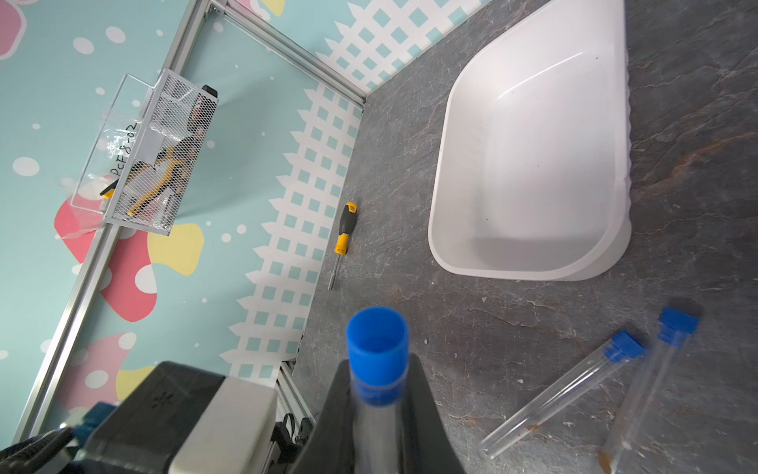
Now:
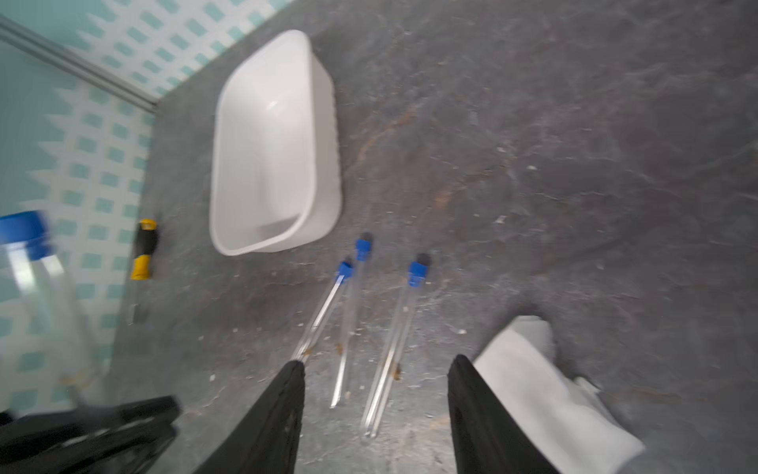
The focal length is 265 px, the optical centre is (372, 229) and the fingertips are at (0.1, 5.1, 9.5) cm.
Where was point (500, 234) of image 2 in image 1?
out of view
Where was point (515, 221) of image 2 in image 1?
out of view
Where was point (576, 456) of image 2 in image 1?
out of view
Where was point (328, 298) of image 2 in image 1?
[584, 372]
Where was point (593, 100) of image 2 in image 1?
out of view
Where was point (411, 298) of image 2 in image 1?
out of view
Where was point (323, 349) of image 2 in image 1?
[559, 435]
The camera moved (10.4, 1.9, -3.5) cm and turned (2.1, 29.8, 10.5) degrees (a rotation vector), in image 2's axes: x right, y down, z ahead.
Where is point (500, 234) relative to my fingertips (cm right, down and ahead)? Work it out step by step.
Same point in image 1: out of view, so can't triangulate
Depth ≈ 22.7 cm
Right of the camera = (x - centre x) × depth / focal length = (500 - 372) × 22.7 / 265 = 11.0 cm
Down from the camera = (y - centre y) × depth / focal length = (234 - 229) × 22.7 / 265 = 0.4 cm
Offset = (right, down, depth) - fingertips = (11.0, 0.4, 22.7) - (0.1, 5.1, 9.5) = (10.9, -4.7, 13.2) cm
Between the fingers? no
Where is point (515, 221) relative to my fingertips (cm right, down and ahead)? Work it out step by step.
Same point in image 1: out of view, so can't triangulate
Depth ≈ 22.4 cm
Right of the camera = (x - centre x) × depth / focal length = (515 - 372) × 22.4 / 265 = 12.1 cm
Down from the camera = (y - centre y) × depth / focal length = (221 - 229) × 22.4 / 265 = -0.7 cm
Offset = (right, down, depth) - fingertips = (12.1, -0.7, 22.4) - (0.1, 5.1, 9.5) = (12.0, -5.8, 12.9) cm
Between the fingers? no
